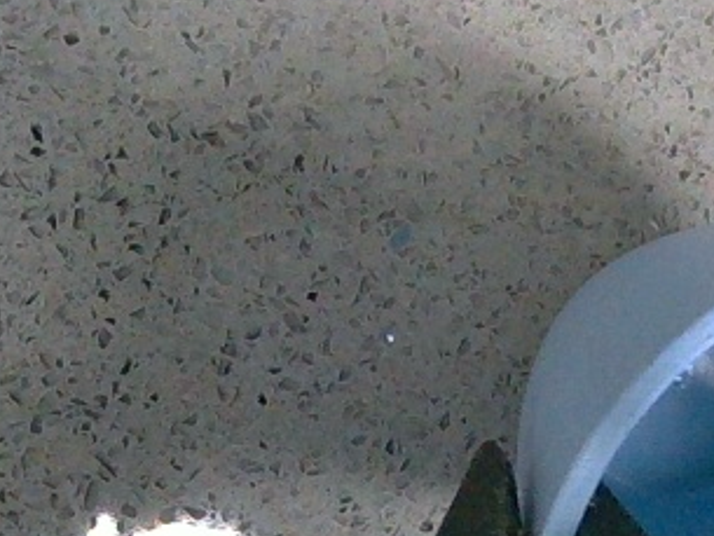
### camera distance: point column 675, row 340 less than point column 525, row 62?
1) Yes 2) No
1

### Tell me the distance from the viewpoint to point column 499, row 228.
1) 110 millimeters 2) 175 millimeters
2

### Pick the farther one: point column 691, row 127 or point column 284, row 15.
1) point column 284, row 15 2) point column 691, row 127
2

